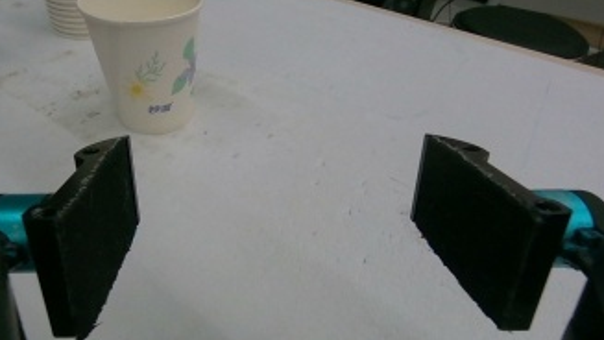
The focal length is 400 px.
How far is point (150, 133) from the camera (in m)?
0.272
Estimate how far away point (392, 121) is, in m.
0.295
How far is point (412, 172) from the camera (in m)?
0.253
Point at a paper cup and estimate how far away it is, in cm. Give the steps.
Position in the image: (152, 65)
Endpoints: (98, 56), (194, 56)
Span in the image = 194 - 98 = 96 px
True span ≈ 5.7 cm
Distance from the camera = focal length · true span / span in the image = 400 · 5.7 / 96 = 23.8 cm
